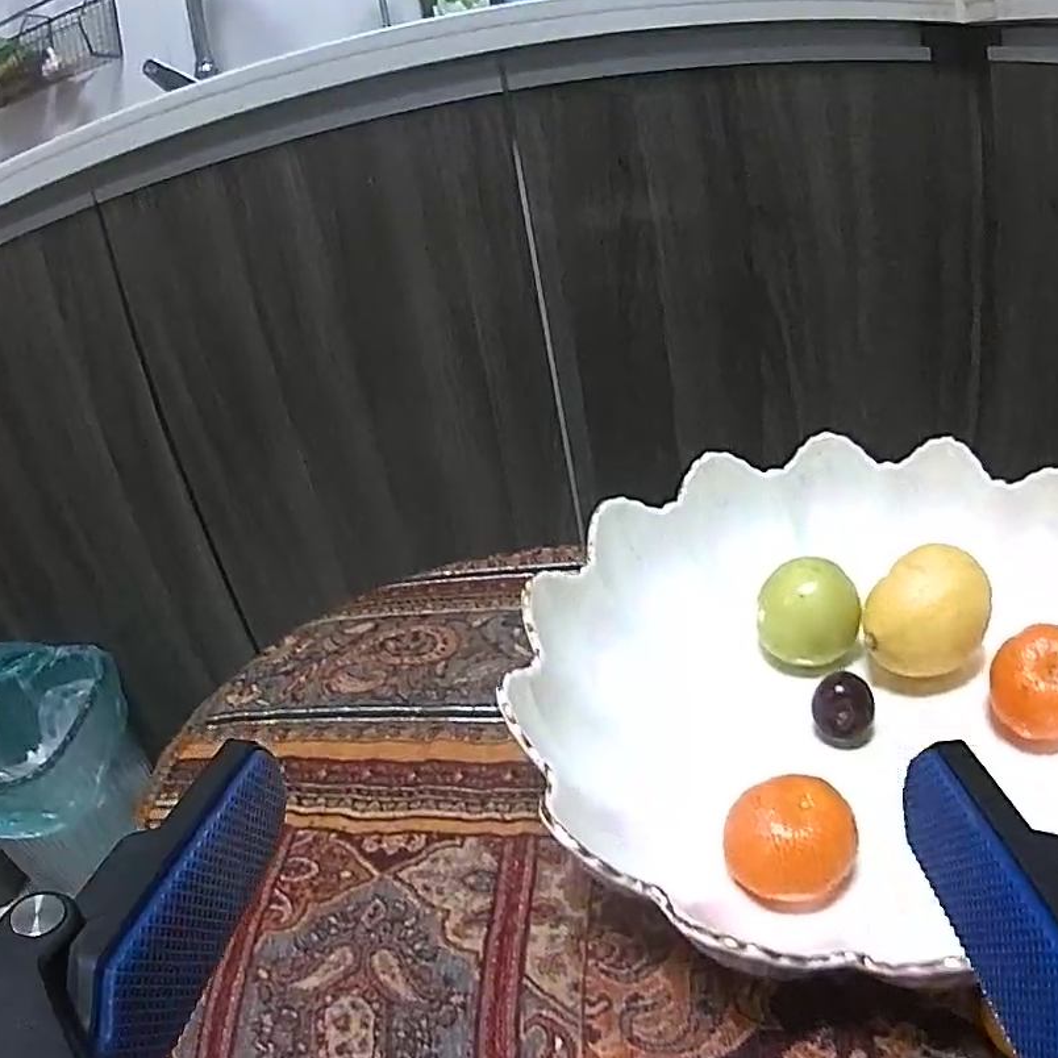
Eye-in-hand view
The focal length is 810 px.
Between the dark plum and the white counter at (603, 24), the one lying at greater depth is the white counter.
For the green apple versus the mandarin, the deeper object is the green apple.
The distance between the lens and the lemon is 31.2 centimetres.
